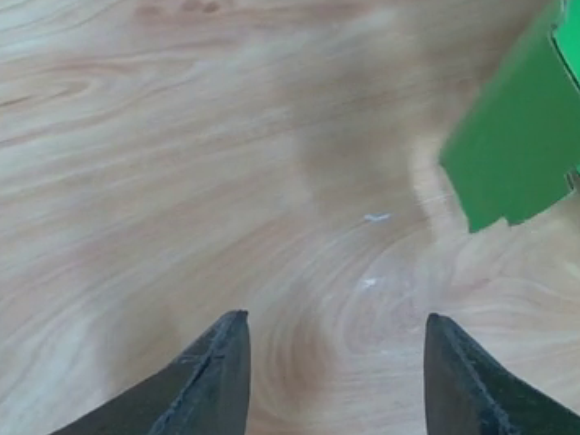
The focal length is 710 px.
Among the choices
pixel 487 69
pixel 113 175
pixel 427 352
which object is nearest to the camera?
pixel 427 352

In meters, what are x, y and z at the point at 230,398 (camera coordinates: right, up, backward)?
(-0.010, -0.030, -0.118)

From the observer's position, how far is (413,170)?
202 millimetres

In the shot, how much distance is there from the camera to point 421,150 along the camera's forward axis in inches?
8.00

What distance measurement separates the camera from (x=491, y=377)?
0.343 ft

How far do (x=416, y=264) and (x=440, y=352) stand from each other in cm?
7.6

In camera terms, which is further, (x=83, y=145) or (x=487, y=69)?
(x=487, y=69)

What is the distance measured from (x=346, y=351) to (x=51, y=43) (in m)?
0.113

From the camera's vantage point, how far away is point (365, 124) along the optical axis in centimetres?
20.2

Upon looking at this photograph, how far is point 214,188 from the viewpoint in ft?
0.632

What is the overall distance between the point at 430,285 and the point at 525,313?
0.099 feet

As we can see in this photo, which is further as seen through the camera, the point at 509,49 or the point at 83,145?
the point at 509,49

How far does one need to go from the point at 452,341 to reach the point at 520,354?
8.6cm

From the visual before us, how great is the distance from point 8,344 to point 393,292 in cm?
10.1

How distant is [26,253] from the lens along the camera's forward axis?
0.183 metres

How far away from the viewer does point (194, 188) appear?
0.630ft

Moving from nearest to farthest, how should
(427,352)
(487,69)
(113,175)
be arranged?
(427,352) → (113,175) → (487,69)

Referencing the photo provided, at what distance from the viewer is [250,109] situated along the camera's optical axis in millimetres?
197

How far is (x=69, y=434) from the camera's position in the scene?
3.33 inches

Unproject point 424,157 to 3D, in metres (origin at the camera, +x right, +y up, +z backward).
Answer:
(0.039, 0.017, -0.203)

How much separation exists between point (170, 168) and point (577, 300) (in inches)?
4.87

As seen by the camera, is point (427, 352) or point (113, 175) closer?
point (427, 352)

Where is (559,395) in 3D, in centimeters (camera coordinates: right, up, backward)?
(7.9, -5.2, -19.8)
